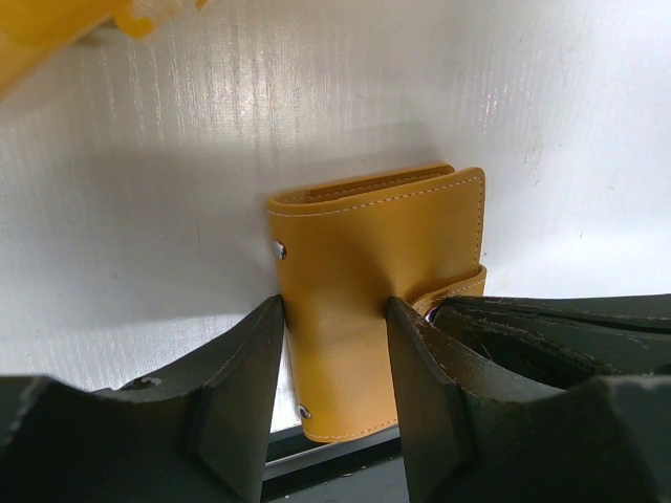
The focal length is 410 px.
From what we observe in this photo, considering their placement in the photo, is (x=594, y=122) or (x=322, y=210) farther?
(x=594, y=122)

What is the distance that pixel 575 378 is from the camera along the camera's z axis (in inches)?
4.10

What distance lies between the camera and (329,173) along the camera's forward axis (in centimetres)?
13.8

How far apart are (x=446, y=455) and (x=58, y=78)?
0.399 feet

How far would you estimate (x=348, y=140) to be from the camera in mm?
137

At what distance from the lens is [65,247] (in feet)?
0.381

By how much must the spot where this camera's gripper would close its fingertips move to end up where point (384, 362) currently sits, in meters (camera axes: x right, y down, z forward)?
(0.019, 0.023, 0.009)

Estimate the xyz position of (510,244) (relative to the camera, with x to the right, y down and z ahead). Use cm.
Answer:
(7.7, -0.6, 18.5)

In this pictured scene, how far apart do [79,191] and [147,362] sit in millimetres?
61

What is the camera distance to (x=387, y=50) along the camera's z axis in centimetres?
13.0

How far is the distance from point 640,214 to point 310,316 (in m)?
0.189

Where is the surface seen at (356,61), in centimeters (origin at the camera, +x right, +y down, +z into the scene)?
(0.6, -6.1, 12.7)

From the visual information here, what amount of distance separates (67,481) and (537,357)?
11.1 cm

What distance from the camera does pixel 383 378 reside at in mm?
162

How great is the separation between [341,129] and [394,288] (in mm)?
57

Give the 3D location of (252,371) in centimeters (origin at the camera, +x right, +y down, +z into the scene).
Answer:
(-2.0, 2.7, 9.7)

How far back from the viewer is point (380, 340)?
153 millimetres

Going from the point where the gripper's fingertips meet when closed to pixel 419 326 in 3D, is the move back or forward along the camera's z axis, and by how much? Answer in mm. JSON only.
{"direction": "back", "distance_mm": 38}

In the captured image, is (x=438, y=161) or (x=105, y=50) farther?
(x=438, y=161)

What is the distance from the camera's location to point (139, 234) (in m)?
0.123

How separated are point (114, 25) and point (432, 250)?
11.4cm

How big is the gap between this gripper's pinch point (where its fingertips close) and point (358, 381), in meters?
0.032

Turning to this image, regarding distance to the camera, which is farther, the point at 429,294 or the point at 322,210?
the point at 429,294

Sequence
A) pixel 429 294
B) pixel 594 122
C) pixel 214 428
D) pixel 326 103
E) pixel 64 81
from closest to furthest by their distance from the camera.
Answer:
pixel 214 428 < pixel 64 81 < pixel 326 103 < pixel 429 294 < pixel 594 122

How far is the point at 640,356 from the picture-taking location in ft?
0.305

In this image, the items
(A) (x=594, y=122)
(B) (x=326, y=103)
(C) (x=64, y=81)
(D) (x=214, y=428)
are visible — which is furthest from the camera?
(A) (x=594, y=122)

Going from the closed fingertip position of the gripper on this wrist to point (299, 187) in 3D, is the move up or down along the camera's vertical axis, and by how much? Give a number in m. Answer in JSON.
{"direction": "up", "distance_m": 0.041}
